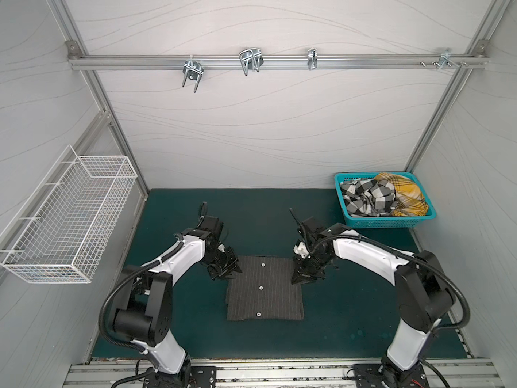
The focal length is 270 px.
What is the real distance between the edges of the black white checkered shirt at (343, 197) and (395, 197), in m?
0.198
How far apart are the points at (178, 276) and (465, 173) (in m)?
0.944
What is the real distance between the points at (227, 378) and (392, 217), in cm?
83.5
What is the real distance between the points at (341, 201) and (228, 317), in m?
0.610
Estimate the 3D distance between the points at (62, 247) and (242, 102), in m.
0.702
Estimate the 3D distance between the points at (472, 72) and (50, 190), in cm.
128.8
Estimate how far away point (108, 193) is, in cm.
68.0
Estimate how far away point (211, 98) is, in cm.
92.7
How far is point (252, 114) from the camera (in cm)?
97.0
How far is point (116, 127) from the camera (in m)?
0.994
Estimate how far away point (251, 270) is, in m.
0.942
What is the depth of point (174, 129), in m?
1.028
